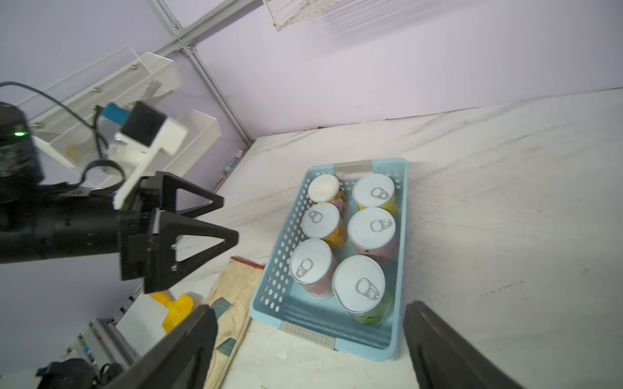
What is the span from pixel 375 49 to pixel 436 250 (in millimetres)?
429

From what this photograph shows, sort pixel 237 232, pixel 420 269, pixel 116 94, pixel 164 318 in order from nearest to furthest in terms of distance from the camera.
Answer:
pixel 237 232, pixel 420 269, pixel 164 318, pixel 116 94

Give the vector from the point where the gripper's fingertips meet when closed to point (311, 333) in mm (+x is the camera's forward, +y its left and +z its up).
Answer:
(173, -5, -114)

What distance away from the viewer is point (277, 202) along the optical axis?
59.4 cm

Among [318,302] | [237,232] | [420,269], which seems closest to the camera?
[237,232]

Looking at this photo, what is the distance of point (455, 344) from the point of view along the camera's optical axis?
6.8cm

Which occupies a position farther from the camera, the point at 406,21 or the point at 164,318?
the point at 164,318

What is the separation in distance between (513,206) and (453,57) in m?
0.306

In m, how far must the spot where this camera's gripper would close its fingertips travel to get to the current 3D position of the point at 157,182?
0.231

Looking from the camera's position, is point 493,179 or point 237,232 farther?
point 493,179

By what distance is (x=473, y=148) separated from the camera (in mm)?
444

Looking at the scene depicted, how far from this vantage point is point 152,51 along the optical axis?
2.177 feet

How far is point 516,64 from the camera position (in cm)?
42.8

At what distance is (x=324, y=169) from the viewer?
46.9cm

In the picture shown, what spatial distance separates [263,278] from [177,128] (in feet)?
0.802

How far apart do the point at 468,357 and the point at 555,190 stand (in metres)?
0.433

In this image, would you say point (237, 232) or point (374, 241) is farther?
point (374, 241)

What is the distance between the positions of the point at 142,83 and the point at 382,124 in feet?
2.063

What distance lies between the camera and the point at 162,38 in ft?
2.245

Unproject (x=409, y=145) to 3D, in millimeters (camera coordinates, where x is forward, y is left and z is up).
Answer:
(527, -244, 101)

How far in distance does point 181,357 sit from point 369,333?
0.311m

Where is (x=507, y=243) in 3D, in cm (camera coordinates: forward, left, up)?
(31.8, -29.2, -7.3)

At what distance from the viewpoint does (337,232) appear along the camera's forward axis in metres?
0.391

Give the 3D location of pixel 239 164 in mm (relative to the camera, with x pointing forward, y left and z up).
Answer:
(834, 261, 91)

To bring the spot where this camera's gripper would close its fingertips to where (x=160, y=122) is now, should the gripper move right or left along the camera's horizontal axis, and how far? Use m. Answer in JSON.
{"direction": "left", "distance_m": 0.135}

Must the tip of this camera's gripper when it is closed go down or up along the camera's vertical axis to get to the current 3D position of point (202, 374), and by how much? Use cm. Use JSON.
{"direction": "down", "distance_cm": 1.9}

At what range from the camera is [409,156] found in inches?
19.80
